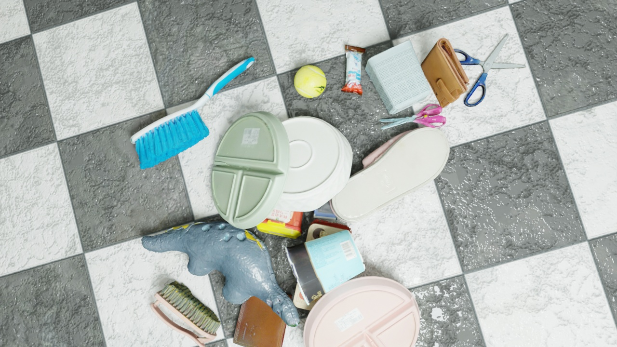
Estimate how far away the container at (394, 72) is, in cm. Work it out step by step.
Opposite edges: (385, 50), (412, 105)
Real span across the view ≈ 12.2 cm
Span in the image = √((412 − 385)² + (105 − 50)²) = 61 px
Focal length ≈ 440 px
Distance = focal length × real span / span in the image = 440 × 12.2 / 61 = 88.0 cm
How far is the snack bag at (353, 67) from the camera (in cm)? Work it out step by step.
Opposite edges: (355, 46), (352, 93)
Real span across the view ≈ 9.6 cm
Span in the image = √((355 − 352)² + (93 − 46)²) = 47 px
Distance = focal length × real span / span in the image = 440 × 9.6 / 47 = 89.9 cm
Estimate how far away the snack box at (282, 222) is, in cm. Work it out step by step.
Opposite edges: (256, 225), (301, 230)
Real span across the view ≈ 8.9 cm
Span in the image = √((301 − 256)² + (230 − 225)²) = 45 px
Distance = focal length × real span / span in the image = 440 × 8.9 / 45 = 87.0 cm
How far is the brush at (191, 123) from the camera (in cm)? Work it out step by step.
Opposite edges: (132, 143), (255, 60)
Real span across the view ≈ 30.8 cm
Span in the image = √((255 − 132)² + (143 − 60)²) = 148 px
Distance = focal length × real span / span in the image = 440 × 30.8 / 148 = 91.6 cm
